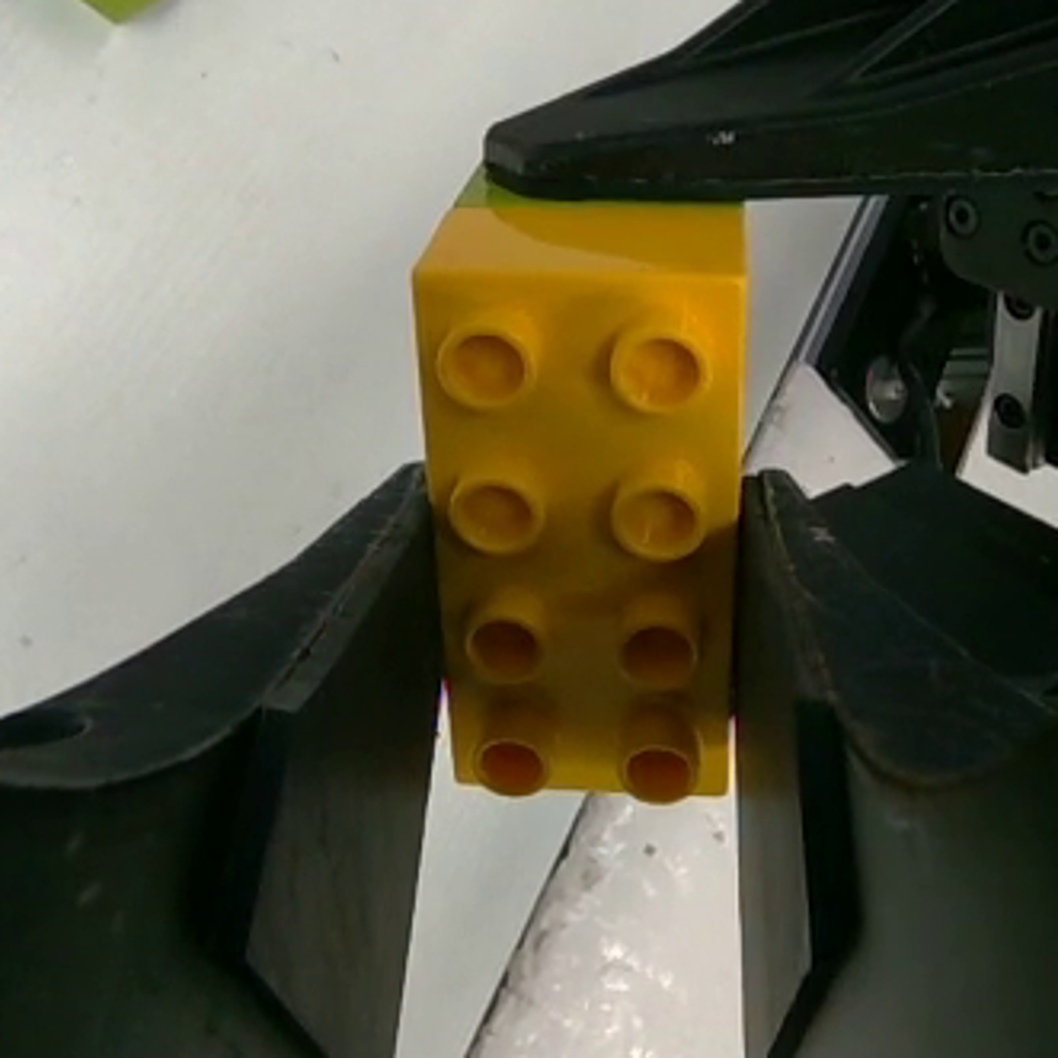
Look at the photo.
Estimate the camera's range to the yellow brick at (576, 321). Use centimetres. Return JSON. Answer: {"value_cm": 11.6}
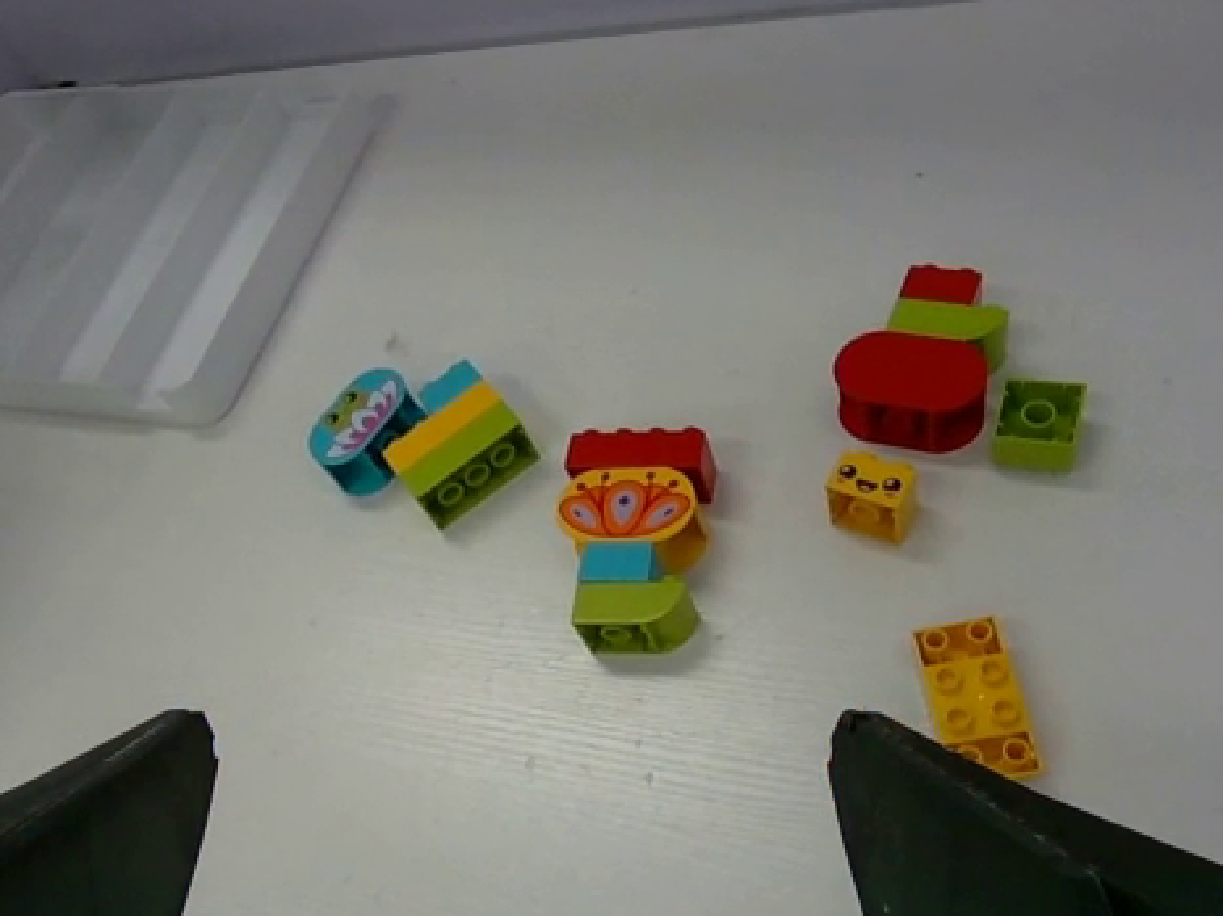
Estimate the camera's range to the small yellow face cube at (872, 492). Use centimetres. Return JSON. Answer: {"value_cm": 41.5}
